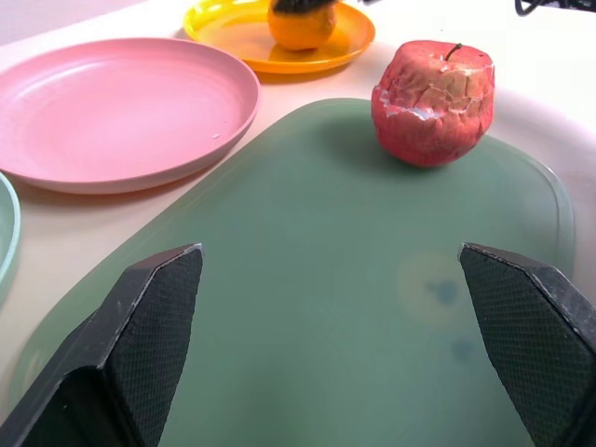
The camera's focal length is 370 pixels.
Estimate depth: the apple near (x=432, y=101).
Close to 21.2 centimetres.

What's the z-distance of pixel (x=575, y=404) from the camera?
That's 6.0 centimetres.

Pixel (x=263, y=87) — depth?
33.0 centimetres, roughly.

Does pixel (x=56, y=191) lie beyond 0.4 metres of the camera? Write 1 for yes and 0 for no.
0

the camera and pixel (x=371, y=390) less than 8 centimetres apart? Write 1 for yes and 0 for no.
0

